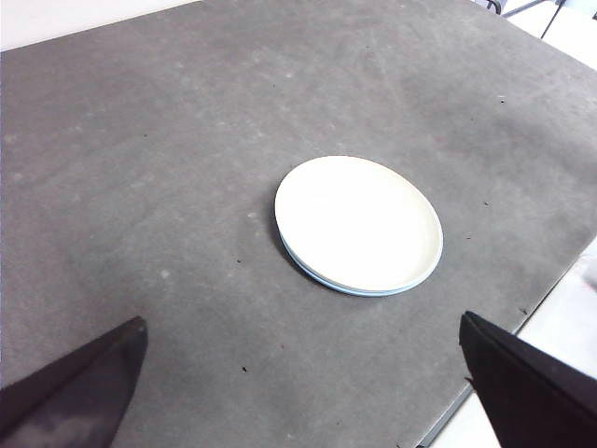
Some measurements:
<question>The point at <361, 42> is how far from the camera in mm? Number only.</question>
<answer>806</answer>
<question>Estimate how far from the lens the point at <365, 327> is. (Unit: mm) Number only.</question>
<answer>452</answer>
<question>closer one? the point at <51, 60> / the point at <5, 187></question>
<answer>point at <5, 187></answer>
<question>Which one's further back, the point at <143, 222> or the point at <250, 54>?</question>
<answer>point at <250, 54></answer>
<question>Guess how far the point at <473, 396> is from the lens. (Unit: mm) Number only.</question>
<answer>422</answer>
